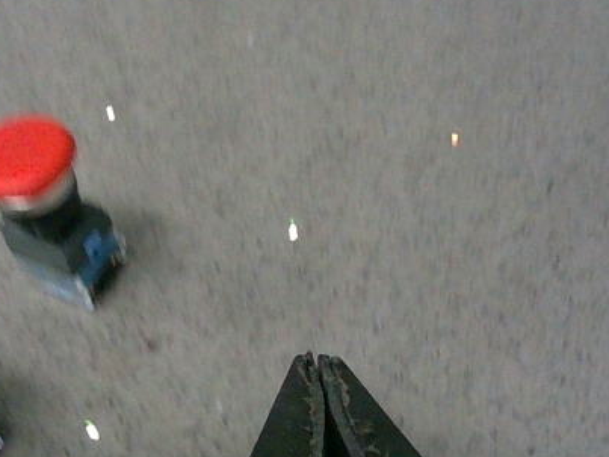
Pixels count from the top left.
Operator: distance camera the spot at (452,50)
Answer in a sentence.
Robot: Relative to the camera, the spot at (452,50) sits at a depth of 36.0 cm.
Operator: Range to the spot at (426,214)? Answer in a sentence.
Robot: The image puts the spot at (426,214) at a depth of 28.5 cm.
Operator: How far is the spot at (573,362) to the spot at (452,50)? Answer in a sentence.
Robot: The direct distance between the spot at (573,362) and the spot at (452,50) works out to 19.6 cm.
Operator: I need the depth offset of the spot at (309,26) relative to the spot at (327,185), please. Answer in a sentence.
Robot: The spot at (309,26) sits deeper in the scene than the spot at (327,185), by 7.8 cm.
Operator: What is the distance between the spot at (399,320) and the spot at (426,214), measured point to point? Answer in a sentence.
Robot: The real-world distance between the spot at (399,320) and the spot at (426,214) is approximately 5.9 cm.
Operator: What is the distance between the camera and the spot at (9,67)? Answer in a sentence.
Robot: Relative to the camera, the spot at (9,67) sits at a depth of 34.8 cm.
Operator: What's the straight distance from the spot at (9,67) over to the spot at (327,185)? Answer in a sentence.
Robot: Measured point to point, the spot at (9,67) and the spot at (327,185) are 21.0 cm apart.
